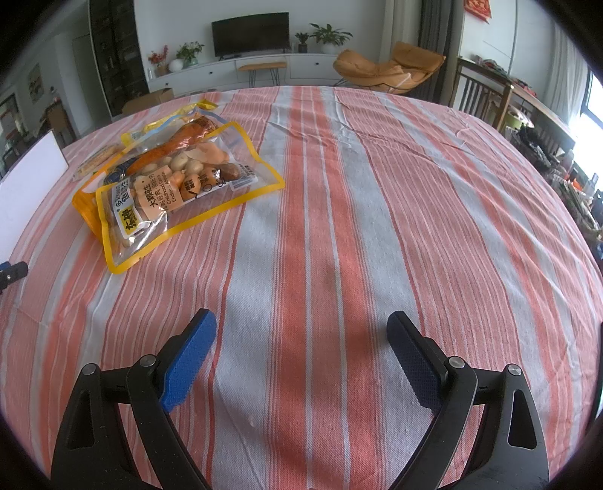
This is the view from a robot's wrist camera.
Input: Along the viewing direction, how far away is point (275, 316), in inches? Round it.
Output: about 5 inches
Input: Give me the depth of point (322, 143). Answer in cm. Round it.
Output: about 24 centimeters
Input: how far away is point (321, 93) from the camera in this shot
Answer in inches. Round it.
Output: about 14 inches
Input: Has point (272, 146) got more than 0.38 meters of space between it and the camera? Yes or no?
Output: no
